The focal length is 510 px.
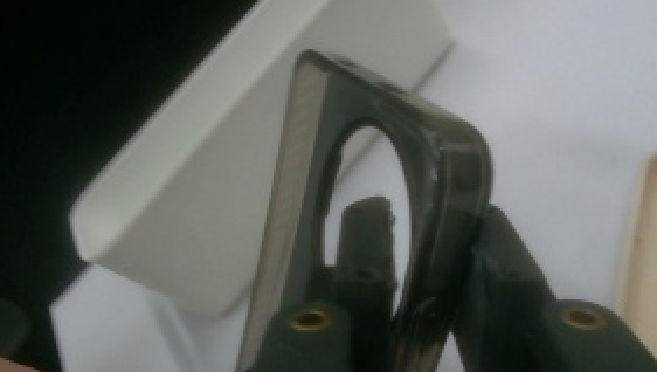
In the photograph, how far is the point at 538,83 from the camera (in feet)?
0.94

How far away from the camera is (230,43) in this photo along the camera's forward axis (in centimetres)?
38.3

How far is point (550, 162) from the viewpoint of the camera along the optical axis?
0.816ft

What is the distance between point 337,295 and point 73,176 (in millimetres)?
602

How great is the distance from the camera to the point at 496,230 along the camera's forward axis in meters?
0.08

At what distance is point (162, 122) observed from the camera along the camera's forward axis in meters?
0.37

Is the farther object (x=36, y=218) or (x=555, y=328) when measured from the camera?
(x=36, y=218)

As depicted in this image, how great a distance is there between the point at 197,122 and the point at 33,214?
323 mm

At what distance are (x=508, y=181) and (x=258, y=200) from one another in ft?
0.49

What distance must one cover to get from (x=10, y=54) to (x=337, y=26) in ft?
1.31

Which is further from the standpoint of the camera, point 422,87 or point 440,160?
point 422,87

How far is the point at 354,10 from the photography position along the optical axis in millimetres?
313

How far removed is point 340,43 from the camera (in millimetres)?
315

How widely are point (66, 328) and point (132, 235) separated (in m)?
0.24

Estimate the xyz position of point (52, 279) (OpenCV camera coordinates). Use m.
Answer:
(-0.322, 0.111, 0.622)

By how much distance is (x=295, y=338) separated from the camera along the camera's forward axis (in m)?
0.06

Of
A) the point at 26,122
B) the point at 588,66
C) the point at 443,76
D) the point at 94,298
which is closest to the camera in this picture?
the point at 588,66

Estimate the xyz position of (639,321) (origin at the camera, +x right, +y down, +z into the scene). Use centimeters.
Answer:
(11.7, 5.1, 17.9)

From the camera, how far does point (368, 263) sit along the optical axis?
0.08 metres

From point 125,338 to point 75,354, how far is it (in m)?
0.07

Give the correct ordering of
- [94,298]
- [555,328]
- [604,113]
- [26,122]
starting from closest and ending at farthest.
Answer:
[555,328], [604,113], [94,298], [26,122]

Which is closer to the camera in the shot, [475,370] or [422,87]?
[475,370]

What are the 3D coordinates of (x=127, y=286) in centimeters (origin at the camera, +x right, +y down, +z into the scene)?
(-17.1, 8.7, 44.9)
